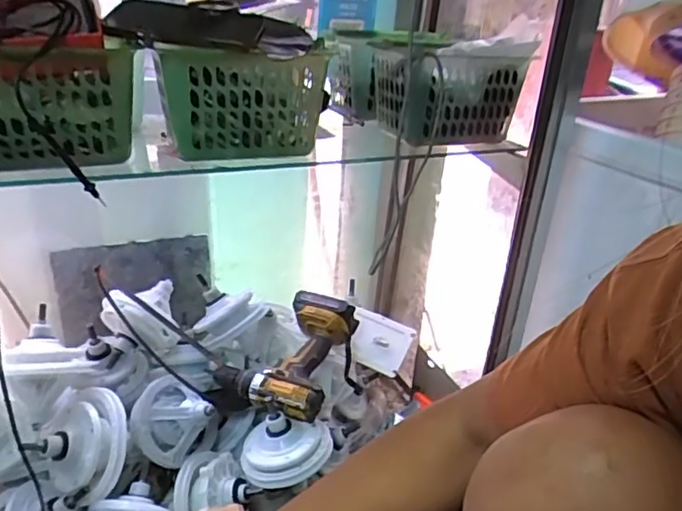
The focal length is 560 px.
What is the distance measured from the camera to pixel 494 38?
79.6 cm

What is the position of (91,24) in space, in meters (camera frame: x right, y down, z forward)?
(-0.242, -0.225, 0.544)

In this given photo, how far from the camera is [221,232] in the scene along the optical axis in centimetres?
109.1

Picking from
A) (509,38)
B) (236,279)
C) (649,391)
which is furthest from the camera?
(236,279)

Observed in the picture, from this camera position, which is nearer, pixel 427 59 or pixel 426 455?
pixel 426 455

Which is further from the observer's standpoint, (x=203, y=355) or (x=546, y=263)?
(x=203, y=355)

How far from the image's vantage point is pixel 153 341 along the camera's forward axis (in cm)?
99.3

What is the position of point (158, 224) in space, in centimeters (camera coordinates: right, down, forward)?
(-40.6, -6.8, 124.3)

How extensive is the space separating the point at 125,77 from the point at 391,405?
0.95m

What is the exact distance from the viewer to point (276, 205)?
110.8 cm

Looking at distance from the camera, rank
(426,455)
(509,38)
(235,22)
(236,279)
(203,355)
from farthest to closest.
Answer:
(236,279) > (203,355) > (509,38) > (235,22) > (426,455)

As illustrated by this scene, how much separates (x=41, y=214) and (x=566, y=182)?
95.4 cm

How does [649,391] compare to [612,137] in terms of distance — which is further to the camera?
[612,137]

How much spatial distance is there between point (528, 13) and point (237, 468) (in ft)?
2.71

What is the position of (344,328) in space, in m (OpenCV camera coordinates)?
(0.006, 0.130, 0.994)

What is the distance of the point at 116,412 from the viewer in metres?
0.86

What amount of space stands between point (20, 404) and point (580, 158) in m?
0.92

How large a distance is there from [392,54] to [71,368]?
2.175 ft

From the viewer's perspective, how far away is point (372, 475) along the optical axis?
442mm

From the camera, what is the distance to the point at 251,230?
3.678 ft

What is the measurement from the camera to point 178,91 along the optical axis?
0.60 meters

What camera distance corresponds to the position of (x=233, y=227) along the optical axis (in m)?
1.10

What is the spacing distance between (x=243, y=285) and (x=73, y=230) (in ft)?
1.20
